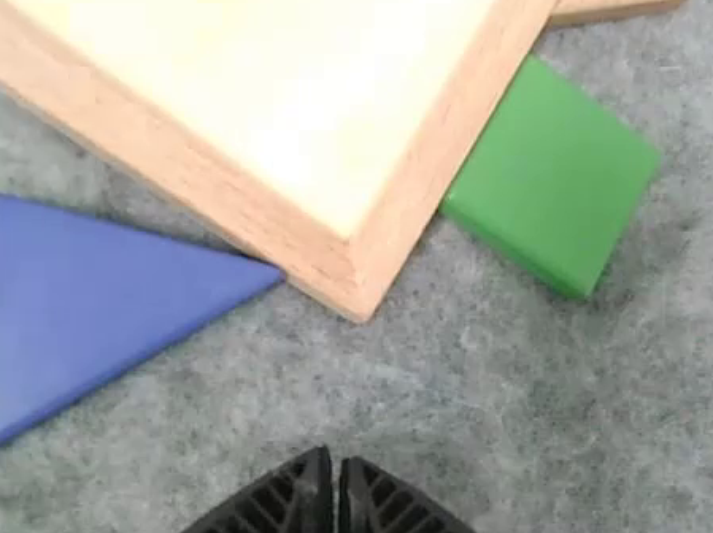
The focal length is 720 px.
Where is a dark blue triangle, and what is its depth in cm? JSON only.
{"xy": [73, 319], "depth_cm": 11.4}
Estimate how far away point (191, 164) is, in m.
0.126
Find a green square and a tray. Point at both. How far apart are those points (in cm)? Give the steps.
Green square: pixel (550, 175), depth ≈ 13.8 cm
Tray: pixel (183, 168), depth ≈ 12.5 cm
Offset across the image ≈ 6.7 cm
Depth offset = 13.8 - 12.5 = 1.3 cm
Total distance = sqrt(offset across the image^2 + depth offset^2) = sqrt(6.7^2 + 1.3^2) = 6.8 cm
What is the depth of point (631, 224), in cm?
15.2
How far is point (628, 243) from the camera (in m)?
0.151
